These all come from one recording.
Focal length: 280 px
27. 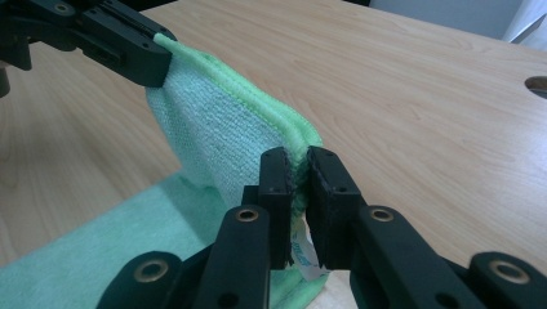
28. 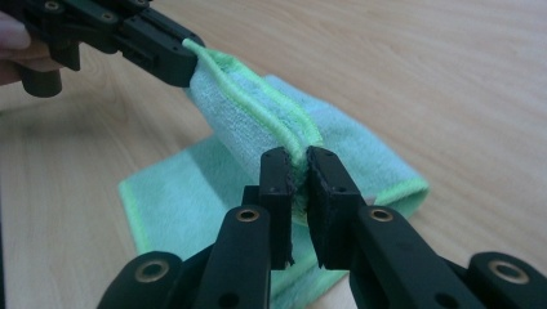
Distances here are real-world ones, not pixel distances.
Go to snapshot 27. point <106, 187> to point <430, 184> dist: 9 inches.
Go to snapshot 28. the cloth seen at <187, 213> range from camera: 7 inches.
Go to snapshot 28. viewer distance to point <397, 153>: 7 inches.
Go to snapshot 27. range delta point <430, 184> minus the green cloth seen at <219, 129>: 3 inches.
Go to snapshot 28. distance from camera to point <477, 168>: 6 inches.
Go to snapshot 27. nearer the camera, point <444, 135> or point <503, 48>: Point <444, 135>.
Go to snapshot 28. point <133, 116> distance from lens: 10 inches.
